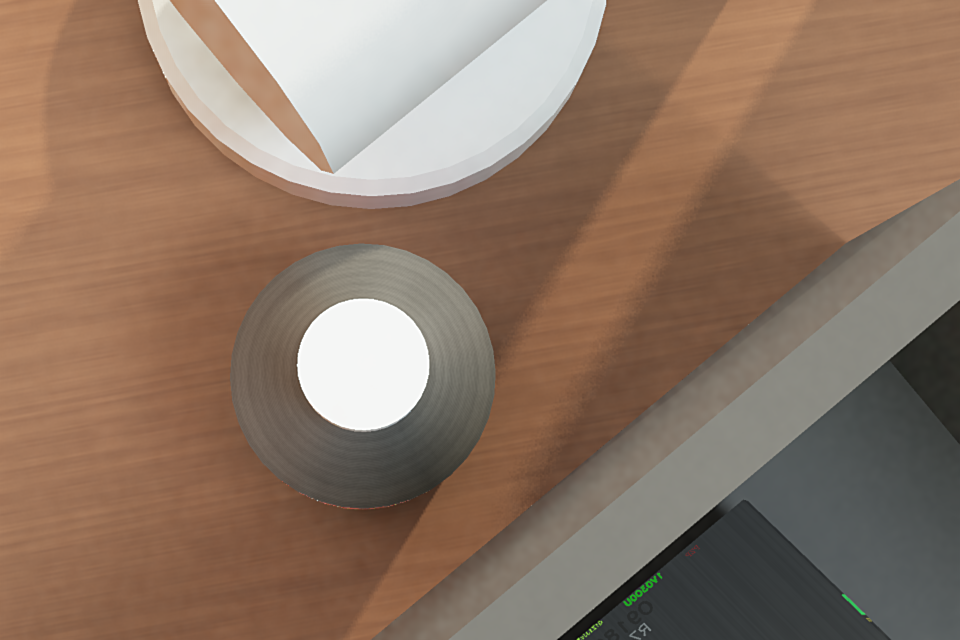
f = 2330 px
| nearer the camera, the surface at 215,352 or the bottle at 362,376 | the bottle at 362,376 |
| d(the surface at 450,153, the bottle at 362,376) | 126 millimetres |
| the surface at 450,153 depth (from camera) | 641 millimetres |
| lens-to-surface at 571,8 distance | 646 millimetres |
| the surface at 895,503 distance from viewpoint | 672 millimetres |
